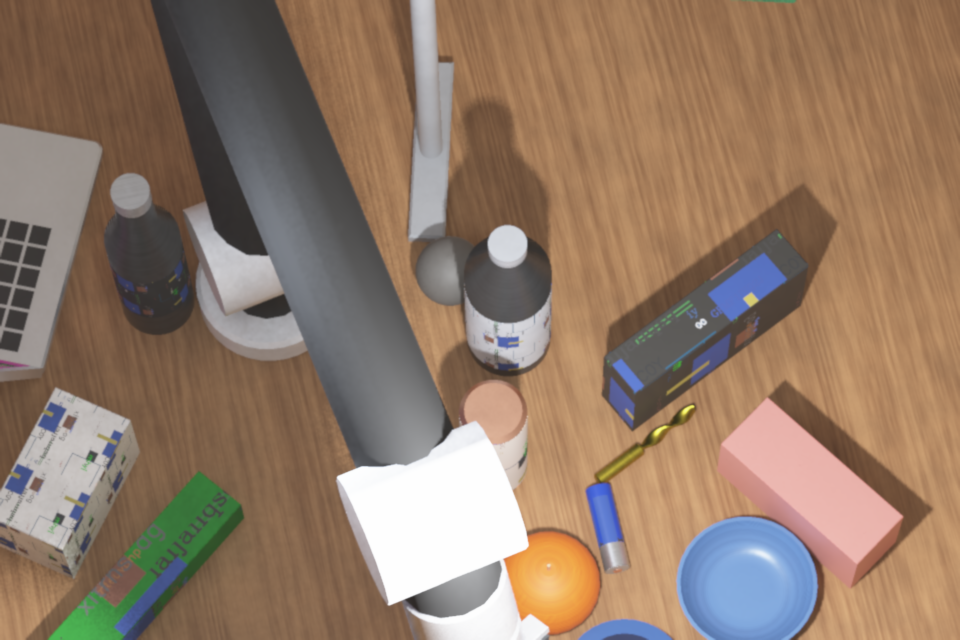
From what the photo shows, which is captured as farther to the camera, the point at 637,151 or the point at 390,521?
the point at 637,151

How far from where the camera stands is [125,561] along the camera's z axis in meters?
2.91

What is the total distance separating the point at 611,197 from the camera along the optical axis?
10.040 ft

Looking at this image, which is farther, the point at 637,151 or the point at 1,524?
the point at 637,151

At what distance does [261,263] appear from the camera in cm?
288.1

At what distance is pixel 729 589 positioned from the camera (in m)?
2.93

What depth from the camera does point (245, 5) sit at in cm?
246.8

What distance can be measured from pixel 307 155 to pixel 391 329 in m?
0.13

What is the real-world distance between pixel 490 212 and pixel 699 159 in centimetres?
18.0

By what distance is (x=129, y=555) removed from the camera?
2916 millimetres

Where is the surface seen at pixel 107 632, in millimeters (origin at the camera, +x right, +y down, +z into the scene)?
(-292, 245, 2893)

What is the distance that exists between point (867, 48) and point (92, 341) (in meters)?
0.69

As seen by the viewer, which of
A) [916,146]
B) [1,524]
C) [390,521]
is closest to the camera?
[390,521]

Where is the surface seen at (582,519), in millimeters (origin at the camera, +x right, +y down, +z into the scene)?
(82, 160, 2960)

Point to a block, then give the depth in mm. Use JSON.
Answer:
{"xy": [809, 492], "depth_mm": 2895}

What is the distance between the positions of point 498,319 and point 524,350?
7.6cm

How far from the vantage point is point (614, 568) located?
2929 mm

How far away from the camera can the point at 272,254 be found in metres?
2.45
